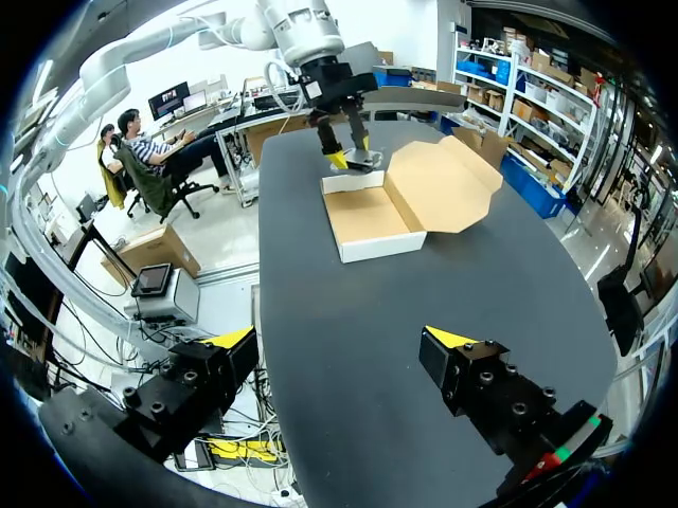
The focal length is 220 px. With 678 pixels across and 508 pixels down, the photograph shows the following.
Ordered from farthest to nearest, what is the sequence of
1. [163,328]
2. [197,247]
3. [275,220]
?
[197,247] → [163,328] → [275,220]

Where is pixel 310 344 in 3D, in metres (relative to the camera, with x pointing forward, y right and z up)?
(0.273, -0.040, -0.117)

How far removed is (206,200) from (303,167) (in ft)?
5.789

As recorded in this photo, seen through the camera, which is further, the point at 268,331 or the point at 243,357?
the point at 268,331

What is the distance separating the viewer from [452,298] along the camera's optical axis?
0.305 metres

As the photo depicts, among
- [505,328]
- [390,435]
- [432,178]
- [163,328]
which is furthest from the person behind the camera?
[163,328]

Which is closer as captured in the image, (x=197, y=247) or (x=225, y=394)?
(x=225, y=394)

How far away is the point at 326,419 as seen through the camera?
0.209 metres

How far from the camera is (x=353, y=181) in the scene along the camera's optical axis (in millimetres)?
474

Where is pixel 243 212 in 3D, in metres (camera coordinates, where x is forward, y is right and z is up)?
(1.638, -0.784, 0.339)

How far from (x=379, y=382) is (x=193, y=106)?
3.475m

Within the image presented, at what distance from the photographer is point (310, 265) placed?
354 millimetres

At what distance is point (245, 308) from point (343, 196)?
850mm

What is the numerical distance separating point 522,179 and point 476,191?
227.2 cm

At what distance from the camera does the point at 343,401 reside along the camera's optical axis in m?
0.224

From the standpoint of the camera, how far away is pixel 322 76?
0.250 m

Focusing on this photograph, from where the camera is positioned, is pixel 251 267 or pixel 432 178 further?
pixel 251 267

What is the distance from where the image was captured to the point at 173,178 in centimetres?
137.3

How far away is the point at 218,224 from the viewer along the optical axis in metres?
1.566

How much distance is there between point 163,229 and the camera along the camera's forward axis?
93.7 centimetres

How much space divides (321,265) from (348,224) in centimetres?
10.1

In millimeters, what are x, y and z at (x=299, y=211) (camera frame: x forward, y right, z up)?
(441, -85, 88)

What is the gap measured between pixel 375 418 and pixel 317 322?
0.494ft
